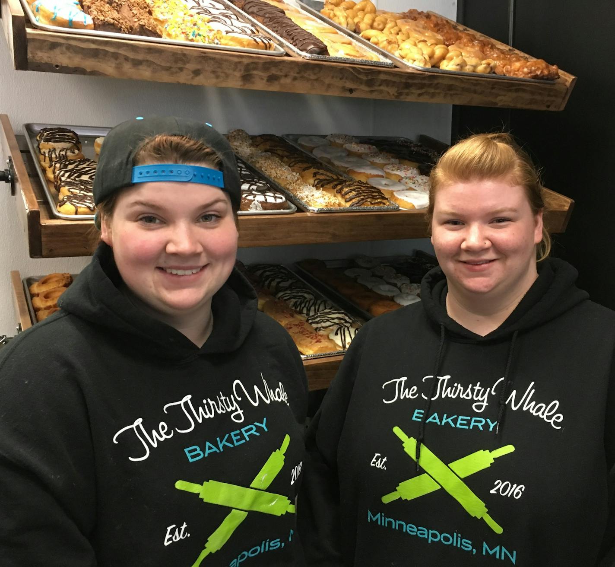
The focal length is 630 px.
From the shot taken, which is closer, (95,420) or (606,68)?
(95,420)

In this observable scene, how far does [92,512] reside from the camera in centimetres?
115

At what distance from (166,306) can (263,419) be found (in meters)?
0.34

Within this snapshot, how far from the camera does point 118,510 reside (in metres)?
1.17

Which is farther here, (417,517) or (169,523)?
(417,517)

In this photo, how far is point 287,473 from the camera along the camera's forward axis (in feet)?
4.64

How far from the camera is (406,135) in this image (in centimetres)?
337

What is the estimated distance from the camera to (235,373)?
1374mm

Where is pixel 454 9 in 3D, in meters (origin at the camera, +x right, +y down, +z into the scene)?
(0.78, -1.45, 3.35)

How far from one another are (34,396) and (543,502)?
1.09m

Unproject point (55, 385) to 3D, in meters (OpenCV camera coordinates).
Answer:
(-0.44, 0.18, 1.11)

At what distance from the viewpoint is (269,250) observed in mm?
3076

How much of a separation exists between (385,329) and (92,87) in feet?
5.43

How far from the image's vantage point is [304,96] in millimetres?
3035

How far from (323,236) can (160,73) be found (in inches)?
29.0

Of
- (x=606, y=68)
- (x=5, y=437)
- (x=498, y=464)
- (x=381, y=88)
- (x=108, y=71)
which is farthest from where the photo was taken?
(x=606, y=68)

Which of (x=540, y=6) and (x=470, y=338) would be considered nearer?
(x=470, y=338)

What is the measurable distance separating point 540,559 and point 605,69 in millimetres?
2078

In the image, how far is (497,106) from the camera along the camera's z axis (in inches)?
106

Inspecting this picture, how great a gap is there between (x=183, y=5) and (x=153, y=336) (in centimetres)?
149

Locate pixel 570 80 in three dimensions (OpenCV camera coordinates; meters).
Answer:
(1.07, -0.83, 2.57)

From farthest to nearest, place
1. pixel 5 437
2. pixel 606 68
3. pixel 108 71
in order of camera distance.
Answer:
1. pixel 606 68
2. pixel 108 71
3. pixel 5 437

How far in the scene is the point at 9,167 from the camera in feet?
7.14
